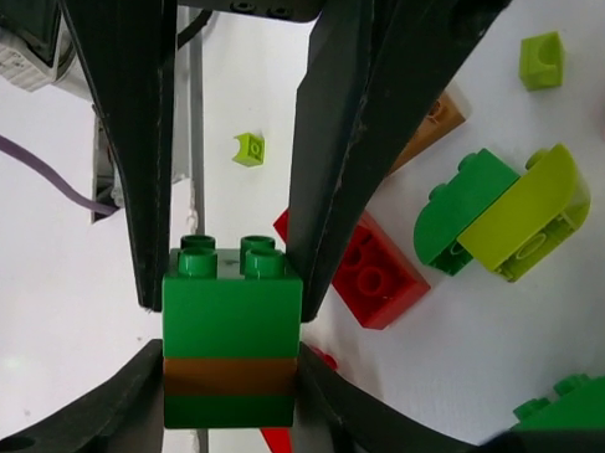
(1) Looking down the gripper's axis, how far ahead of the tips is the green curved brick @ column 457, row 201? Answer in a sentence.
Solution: Measured along the approach axis, the fingertips are short of the green curved brick @ column 457, row 201 by 0.068 metres.
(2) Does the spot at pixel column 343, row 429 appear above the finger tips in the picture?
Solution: No.
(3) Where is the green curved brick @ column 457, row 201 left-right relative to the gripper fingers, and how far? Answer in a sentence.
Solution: The side offset from the fingertips to the green curved brick @ column 457, row 201 works out to 0.092 metres right.
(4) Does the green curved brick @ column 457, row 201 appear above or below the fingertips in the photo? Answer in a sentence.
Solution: In the photo, the green curved brick @ column 457, row 201 is above the fingertips.
